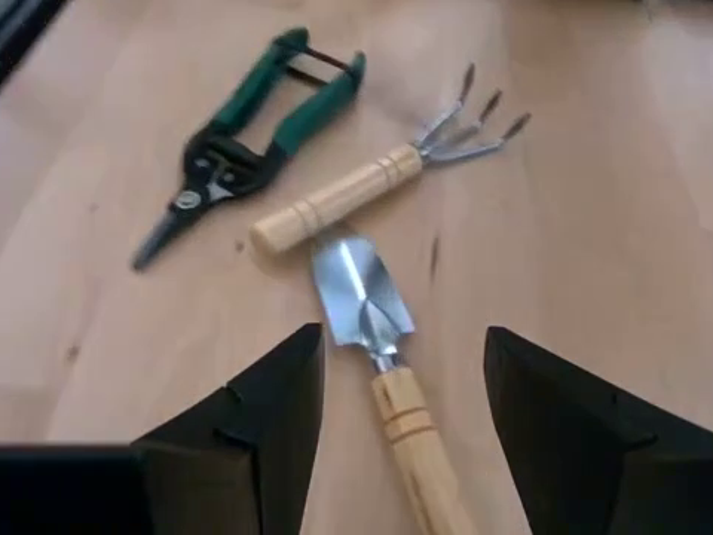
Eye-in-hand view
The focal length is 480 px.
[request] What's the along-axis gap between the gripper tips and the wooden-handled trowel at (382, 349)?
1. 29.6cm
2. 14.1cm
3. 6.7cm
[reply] 3. 6.7cm
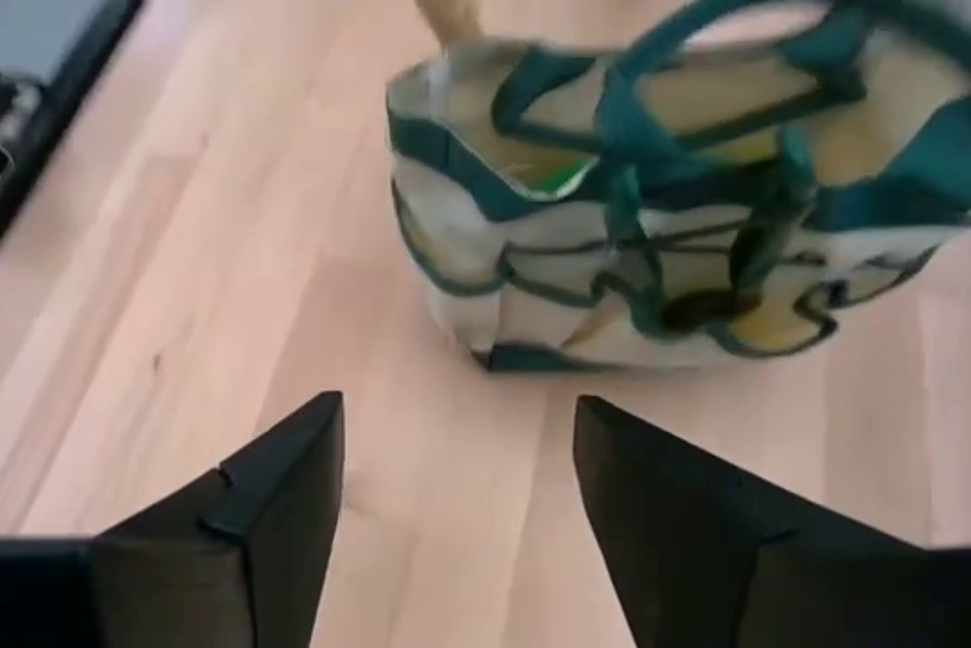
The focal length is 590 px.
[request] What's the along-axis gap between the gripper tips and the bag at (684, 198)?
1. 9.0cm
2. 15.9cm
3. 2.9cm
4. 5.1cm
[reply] 1. 9.0cm
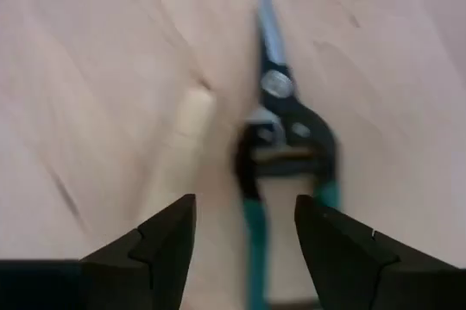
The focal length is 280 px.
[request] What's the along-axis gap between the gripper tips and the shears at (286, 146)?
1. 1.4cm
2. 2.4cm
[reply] 2. 2.4cm
